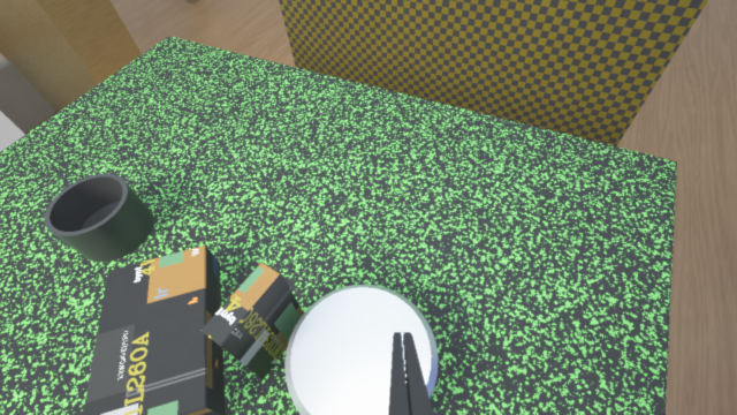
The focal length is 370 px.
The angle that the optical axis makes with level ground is 53 deg.
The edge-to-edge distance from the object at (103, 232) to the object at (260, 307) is 14.0 cm.
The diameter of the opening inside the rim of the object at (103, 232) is 5.2 cm.
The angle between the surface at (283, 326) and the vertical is 0 deg.
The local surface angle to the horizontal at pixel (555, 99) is 90 deg.
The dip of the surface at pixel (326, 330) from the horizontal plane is 0 deg.
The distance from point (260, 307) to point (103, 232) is 16.1 cm.
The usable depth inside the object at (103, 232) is 3.1 cm.
